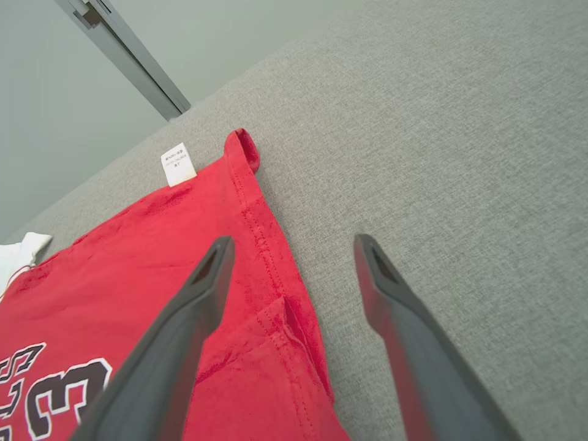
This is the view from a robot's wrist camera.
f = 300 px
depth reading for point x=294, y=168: 0.23m
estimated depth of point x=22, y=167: 0.68m
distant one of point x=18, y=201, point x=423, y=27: Point x=18, y=201
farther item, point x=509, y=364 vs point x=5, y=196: Point x=5, y=196
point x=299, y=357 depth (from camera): 0.15m
